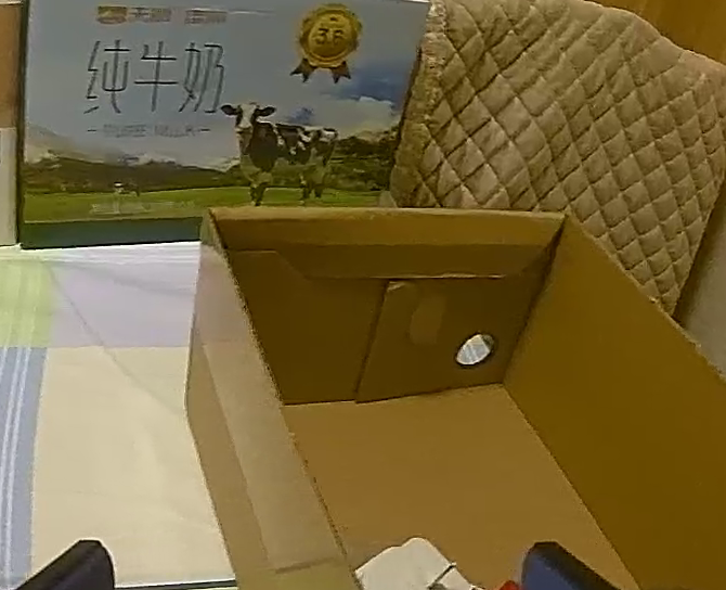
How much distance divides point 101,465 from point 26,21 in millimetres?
272

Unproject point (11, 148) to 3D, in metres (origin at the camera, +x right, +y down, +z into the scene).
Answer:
(-0.231, -0.101, 0.497)

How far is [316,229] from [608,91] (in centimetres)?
48.0

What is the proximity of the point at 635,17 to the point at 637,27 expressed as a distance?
1.0 cm

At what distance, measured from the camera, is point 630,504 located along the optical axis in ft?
1.364

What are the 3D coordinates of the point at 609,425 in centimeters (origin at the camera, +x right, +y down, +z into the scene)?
(13.8, 7.1, 43.3)

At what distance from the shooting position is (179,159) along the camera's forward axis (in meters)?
0.546

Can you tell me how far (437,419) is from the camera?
0.485 m

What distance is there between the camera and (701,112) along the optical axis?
2.612 feet

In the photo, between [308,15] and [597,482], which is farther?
[308,15]

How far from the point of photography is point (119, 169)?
533 mm

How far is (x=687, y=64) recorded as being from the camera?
2.539ft

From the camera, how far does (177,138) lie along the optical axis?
535mm

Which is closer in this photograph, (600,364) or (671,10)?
(600,364)

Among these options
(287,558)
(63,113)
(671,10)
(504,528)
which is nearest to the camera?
(287,558)

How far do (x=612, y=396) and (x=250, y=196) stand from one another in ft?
0.977

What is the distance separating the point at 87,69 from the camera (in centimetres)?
48.3

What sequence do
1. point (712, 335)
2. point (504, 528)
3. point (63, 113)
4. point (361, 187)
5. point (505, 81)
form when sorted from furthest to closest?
point (712, 335) > point (505, 81) > point (361, 187) > point (63, 113) > point (504, 528)

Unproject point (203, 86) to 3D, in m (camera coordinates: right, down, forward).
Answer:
(-0.105, -0.140, 0.521)

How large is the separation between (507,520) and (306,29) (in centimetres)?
33.8

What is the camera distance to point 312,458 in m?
0.436

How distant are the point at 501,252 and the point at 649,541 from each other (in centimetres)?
17.8
